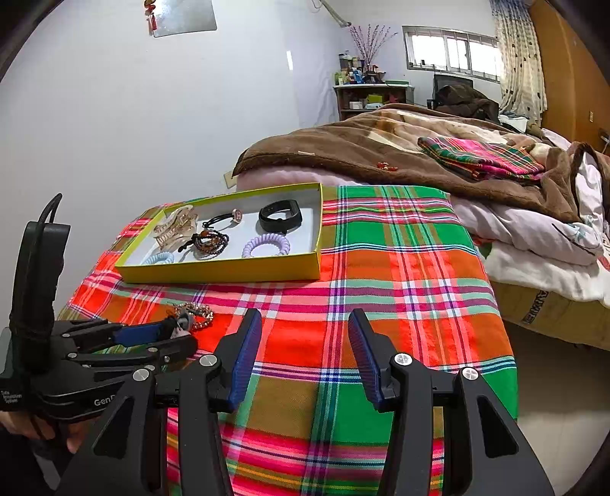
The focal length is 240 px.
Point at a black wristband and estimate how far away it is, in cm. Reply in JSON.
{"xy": [282, 226], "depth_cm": 27.5}
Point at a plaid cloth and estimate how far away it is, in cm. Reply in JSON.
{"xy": [399, 257], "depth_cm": 22.1}
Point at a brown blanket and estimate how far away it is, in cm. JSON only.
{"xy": [350, 147], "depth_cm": 52.9}
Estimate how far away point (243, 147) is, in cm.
123.5
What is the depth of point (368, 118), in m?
0.76
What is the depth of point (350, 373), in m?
0.14
